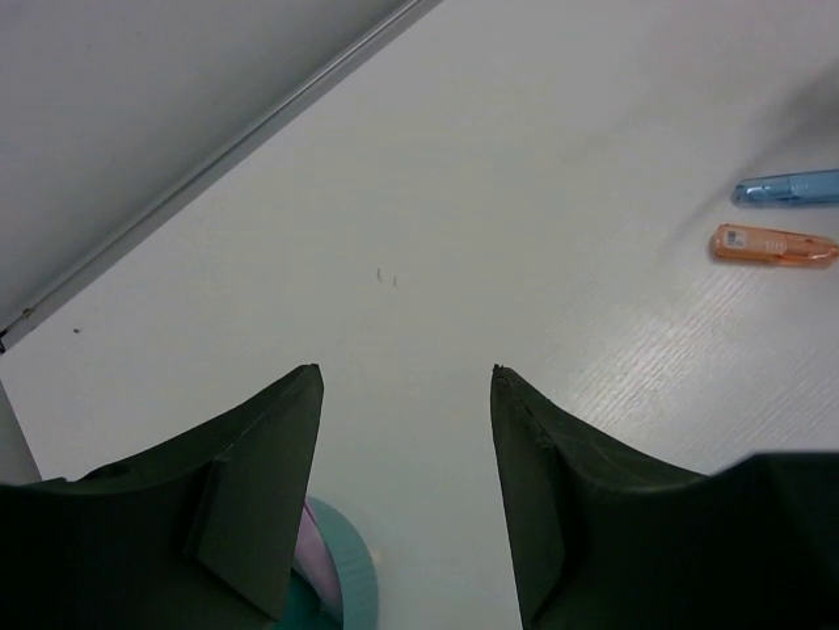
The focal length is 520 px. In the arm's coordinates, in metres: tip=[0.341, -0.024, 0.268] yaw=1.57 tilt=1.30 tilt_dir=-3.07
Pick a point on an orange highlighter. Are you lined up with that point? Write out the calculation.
Orange highlighter: at (736, 242)
Going straight down, the gripper lands at: (505, 478)
Gap right in the picture ≈ 0.192 m
Gap up in the picture ≈ 0.166 m
Picture right, in the arm's axes = (cos(yaw), sin(yaw)) = (cos(1.57), sin(1.57)) = (0.001, 1.000)
Picture up, in the arm's axes = (-sin(yaw), cos(yaw)) = (-1.000, 0.001)
Move = gap right · picture right + gap up · picture up = 0.192 · (0.001, 1.000) + 0.166 · (-1.000, 0.001) = (-0.166, 0.192) m
Goal = tip + move = (0.341, -0.024) + (-0.166, 0.192) = (0.175, 0.168) m
Length of the move = √((-0.166)² + 0.192²) = 0.254 m
Lined up (within 0.02 m)? 0.254 ≥ 0.02, so no
